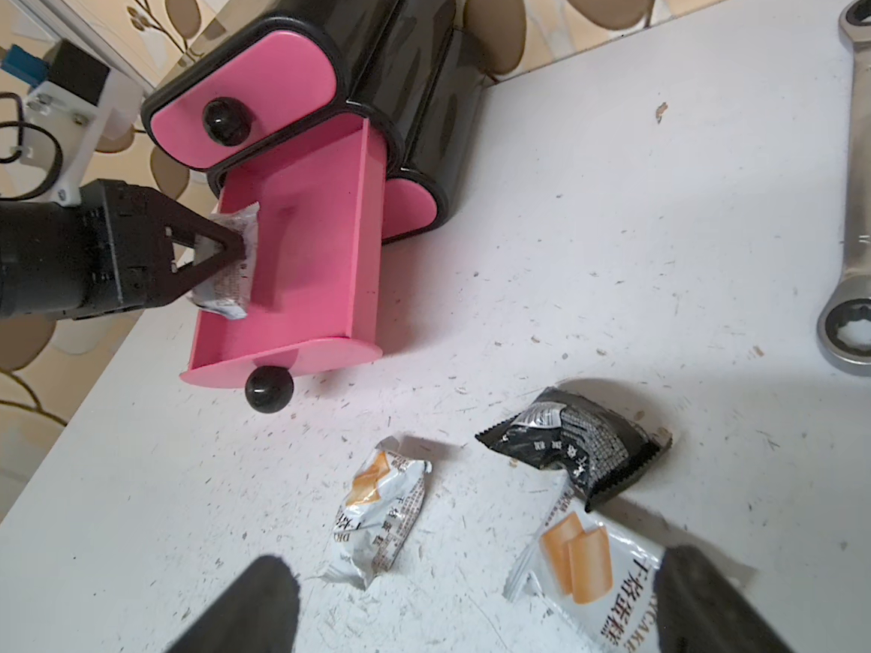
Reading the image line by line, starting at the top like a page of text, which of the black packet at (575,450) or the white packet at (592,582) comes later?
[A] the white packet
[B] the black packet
[A]
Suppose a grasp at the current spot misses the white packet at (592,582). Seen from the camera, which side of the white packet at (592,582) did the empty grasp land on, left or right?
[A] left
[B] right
[A]
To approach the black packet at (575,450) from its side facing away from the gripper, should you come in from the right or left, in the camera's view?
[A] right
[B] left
[A]
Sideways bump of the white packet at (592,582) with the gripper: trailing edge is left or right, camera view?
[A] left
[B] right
[A]
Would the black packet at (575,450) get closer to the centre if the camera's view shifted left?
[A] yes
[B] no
[B]
